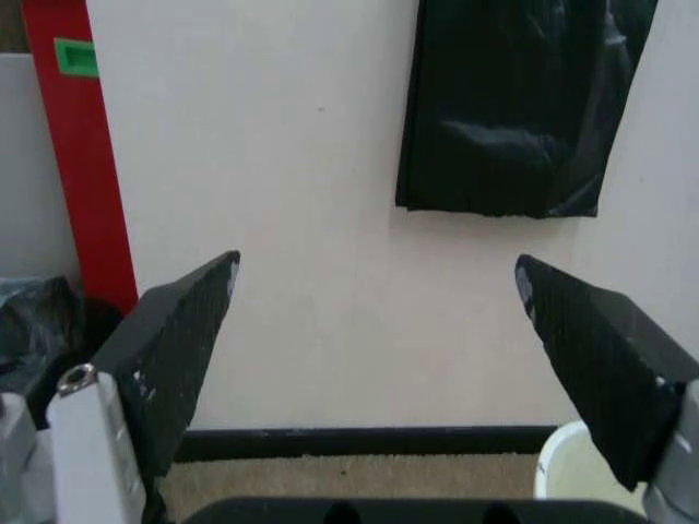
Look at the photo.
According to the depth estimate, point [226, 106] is 45.4 cm from the camera.
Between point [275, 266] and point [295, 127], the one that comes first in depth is point [295, 127].
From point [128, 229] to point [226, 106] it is 20.3 cm.
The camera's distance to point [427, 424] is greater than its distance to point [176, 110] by 23.9 cm.
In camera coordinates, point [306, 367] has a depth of 61.7 cm.
